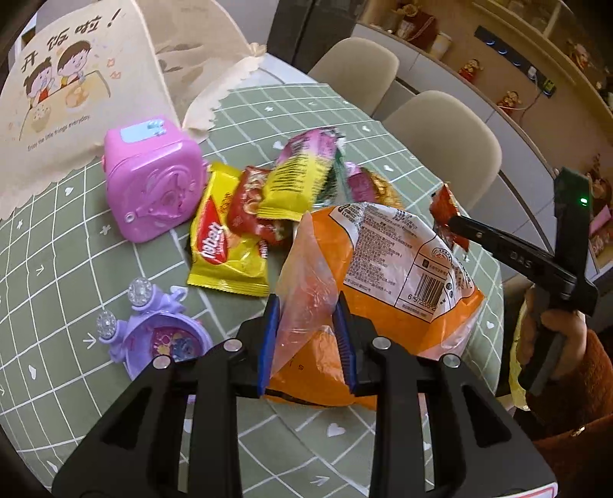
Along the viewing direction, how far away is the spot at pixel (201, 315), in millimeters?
Approximately 166 mm.
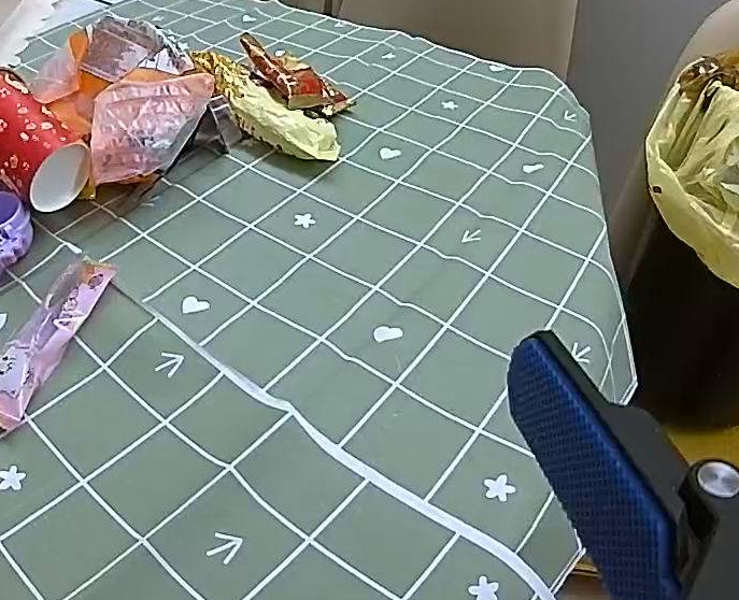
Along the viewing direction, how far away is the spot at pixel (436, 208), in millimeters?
Approximately 439 mm.
